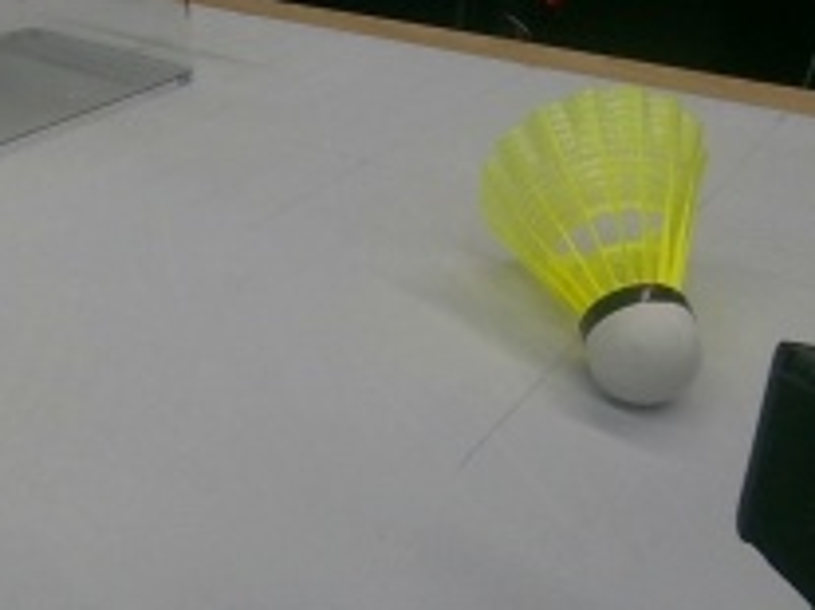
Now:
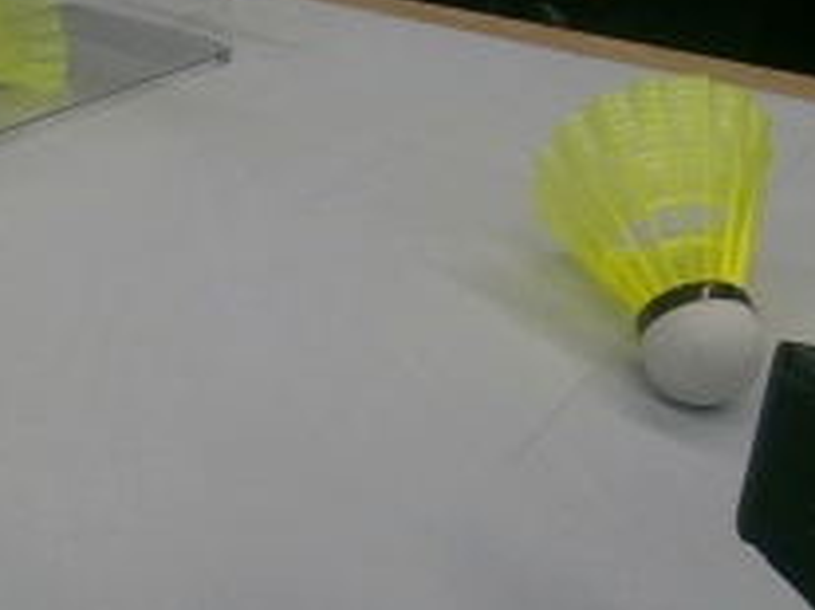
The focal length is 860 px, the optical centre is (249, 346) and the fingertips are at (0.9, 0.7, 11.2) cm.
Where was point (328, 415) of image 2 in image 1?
[286, 424]
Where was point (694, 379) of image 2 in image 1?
[635, 380]
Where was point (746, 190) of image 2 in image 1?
[680, 196]
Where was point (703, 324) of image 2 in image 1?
[642, 326]
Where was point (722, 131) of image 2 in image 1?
[656, 140]
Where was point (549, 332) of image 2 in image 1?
[499, 337]
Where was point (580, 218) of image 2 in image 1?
[525, 226]
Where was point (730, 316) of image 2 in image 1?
[667, 318]
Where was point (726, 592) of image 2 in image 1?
[671, 584]
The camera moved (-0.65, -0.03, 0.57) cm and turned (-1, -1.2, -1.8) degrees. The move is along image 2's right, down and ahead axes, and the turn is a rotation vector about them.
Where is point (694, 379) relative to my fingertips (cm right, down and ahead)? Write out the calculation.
Same point in image 1: (635, 380)
Lens distortion: small
Corrected for the turn = (635, 380) rotated by (1, 1.2, 1.8) degrees = (656, 378)
Parallax in x = 656 - 694 = -38 px
Pixels from centre = 656 - 249 = 407 px
Depth = (focal length × move right - pixels from centre × move ahead) / parallax = (860 × (-0.65) - 407 × 0.57) / (-38) = (-559 - 231.99) / (-38) = -790.99 / (-38) = 20.8 cm
Right of the camera = (x - centre x) × depth / focal length = (694 - 249) × 20.8 / 860 = 10.8 cm
Down from the camera = (y - centre y) × depth / focal length = (379 - 346) × 20.8 / 860 = 0.8 cm
From the fingertips = (right, down, depth) - fingertips = (10.8, 0.8, 20.8) - (0.9, 0.7, 11.2) = (9.9, 0.1, 9.6) cm
If I closed now, would that point be between the fingertips? no
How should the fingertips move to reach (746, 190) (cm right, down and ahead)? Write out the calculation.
Same point in image 1: (680, 196)
Lens distortion: small
Corrected for the turn = (680, 196) rotated by (1, 1.2, 1.8) degrees = (709, 193)
Parallax in x = 709 - 746 = -37 px
Pixels from centre = 709 - 249 = 460 px
Depth = (focal length × move right - pixels from centre × move ahead) / parallax = (860 × (-0.65) - 460 × 0.57) / (-37) = (-559 - 262.2) / (-37) = -821.2 / (-37) = 22.2 cm
Right of the camera = (x - centre x) × depth / focal length = (746 - 249) × 22.2 / 860 = 12.8 cm
Down from the camera = (y - centre y) × depth / focal length = (190 - 346) × 22.2 / 860 = -4.0 cm
From the fingertips = (right, down, depth) - fingertips = (12.8, -4.0, 22.2) - (0.9, 0.7, 11.2) = (11.9, -4.7, 11.0) cm
If I closed now, would that point be between the fingertips? no
